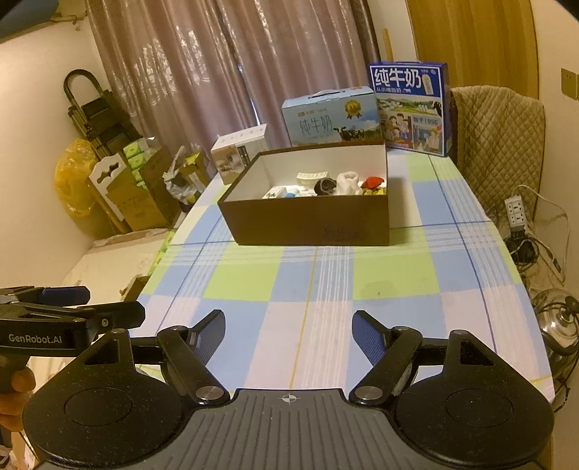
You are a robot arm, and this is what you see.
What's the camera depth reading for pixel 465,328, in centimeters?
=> 32.6
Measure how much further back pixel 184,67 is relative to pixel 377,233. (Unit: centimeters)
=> 94.6
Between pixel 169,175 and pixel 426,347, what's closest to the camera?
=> pixel 426,347
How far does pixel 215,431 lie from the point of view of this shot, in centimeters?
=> 4.4
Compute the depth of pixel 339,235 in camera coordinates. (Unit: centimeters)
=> 51.4
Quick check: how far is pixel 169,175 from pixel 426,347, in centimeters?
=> 147.9
